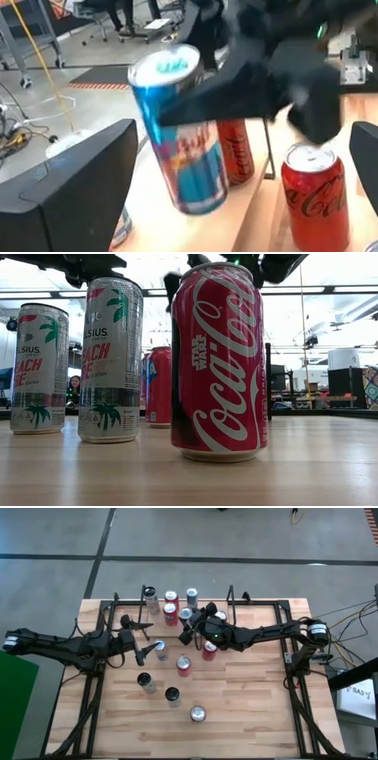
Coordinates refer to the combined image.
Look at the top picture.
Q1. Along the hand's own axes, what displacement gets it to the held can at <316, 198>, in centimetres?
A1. 9 cm to the right / 17 cm down / 18 cm forward

